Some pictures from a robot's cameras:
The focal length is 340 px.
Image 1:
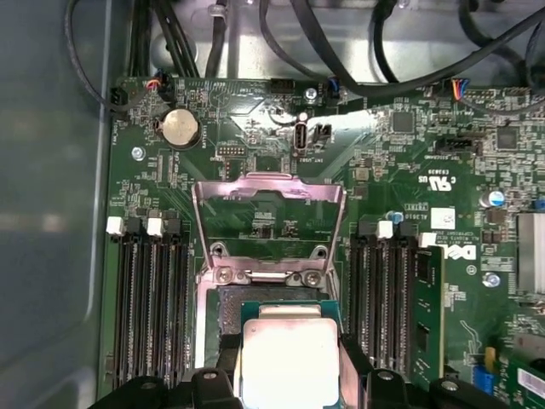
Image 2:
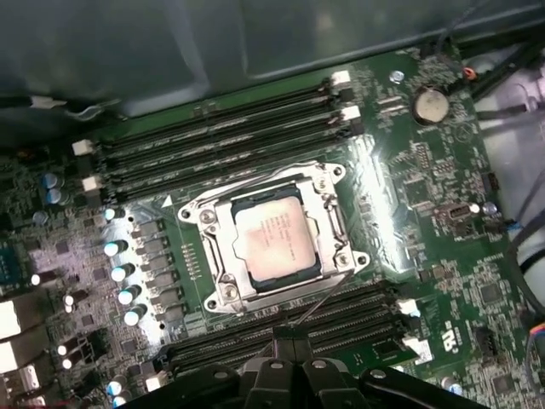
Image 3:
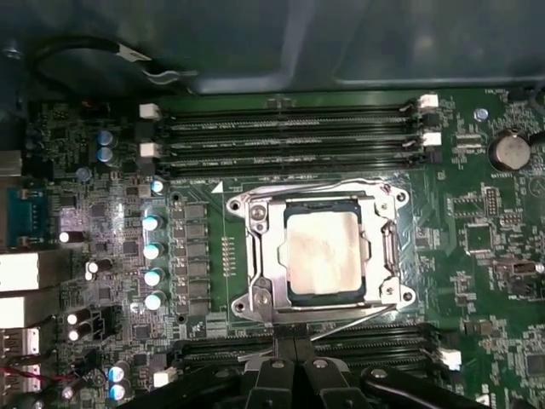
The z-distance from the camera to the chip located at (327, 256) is 18.0 cm.
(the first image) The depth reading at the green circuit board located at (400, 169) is 18.5 cm.
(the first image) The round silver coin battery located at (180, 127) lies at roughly 18.1 cm from the camera.
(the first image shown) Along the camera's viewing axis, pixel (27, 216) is 13.0 cm out.
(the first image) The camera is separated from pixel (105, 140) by 18.4 cm.
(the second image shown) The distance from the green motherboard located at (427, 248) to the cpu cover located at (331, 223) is 6.4 cm.
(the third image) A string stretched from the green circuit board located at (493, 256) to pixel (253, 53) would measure 17.3 cm.
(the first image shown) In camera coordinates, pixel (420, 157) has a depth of 18.6 cm.
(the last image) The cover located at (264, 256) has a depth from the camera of 18.2 cm.
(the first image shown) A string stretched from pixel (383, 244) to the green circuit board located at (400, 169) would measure 4.3 cm.
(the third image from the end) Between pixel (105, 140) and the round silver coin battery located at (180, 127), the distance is 4.3 cm.
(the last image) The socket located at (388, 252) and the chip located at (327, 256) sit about 3.4 cm from each other.
